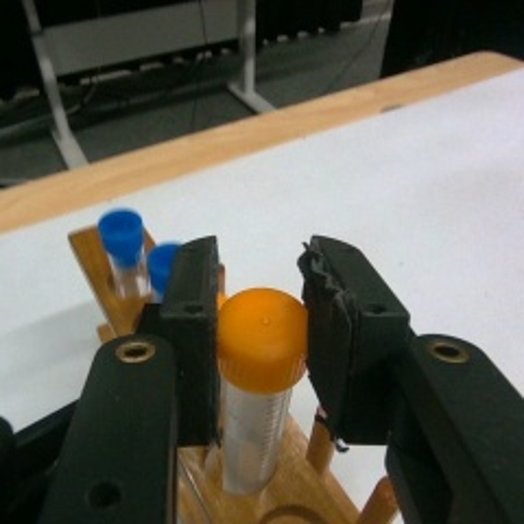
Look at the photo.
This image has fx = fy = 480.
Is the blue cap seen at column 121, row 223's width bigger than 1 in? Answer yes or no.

no

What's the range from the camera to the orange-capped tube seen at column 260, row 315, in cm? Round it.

I'd say 9 cm.

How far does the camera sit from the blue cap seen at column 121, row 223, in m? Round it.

The blue cap seen at column 121, row 223 sits about 0.18 m away.

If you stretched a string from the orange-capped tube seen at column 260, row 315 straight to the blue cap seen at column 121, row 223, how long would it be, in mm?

I get 104 mm.

